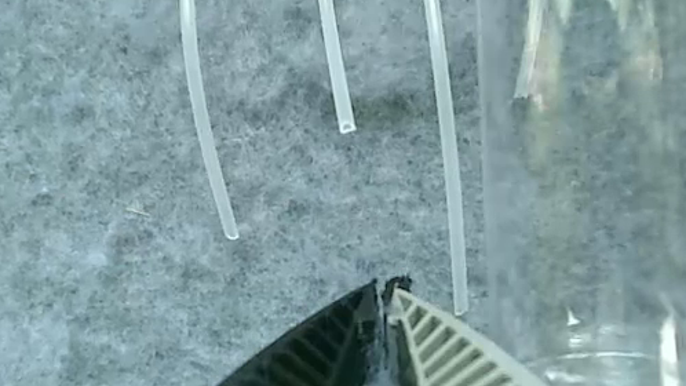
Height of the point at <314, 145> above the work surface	0.0 cm
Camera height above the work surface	13.2 cm
